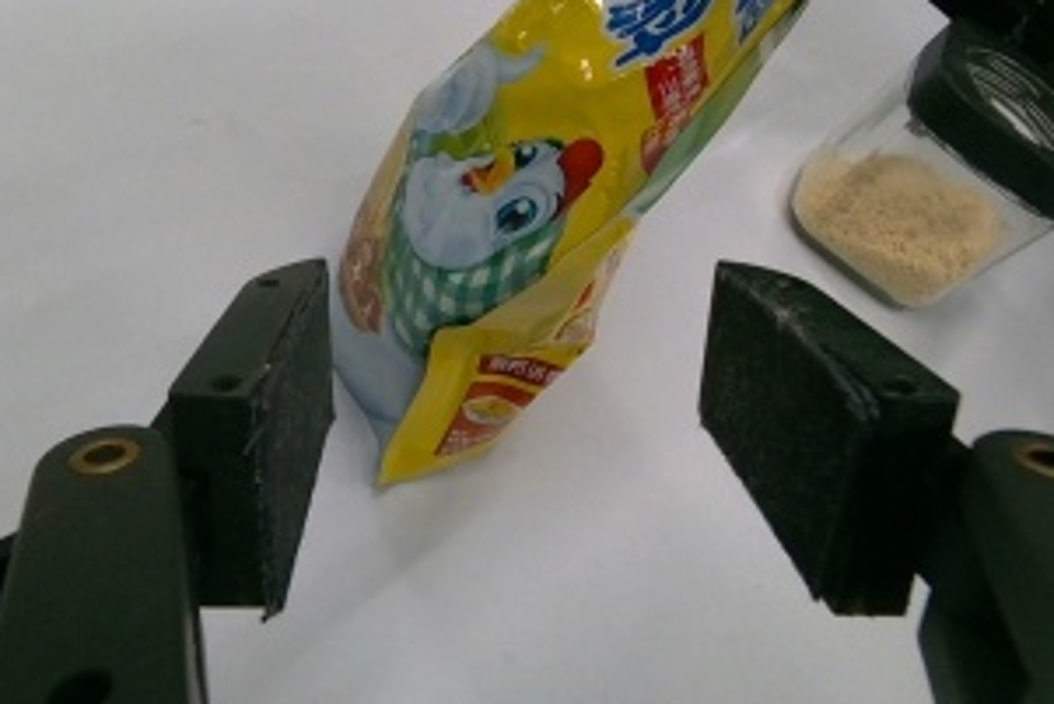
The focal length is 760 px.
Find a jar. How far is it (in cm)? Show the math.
Pixel: (968, 162)
Edge pixels: (875, 98), (1017, 249)
Span in the image = √((1017 − 875)² + (249 − 98)²) = 207 px
Actual span ≈ 7.5 cm
Distance = focal length × actual span / span in the image = 760 × 7.5 / 207 = 27.5 cm
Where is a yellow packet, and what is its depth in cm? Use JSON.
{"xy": [572, 113], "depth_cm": 14.2}
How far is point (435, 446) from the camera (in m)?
0.182
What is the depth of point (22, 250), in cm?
19.3
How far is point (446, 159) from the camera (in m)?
0.159
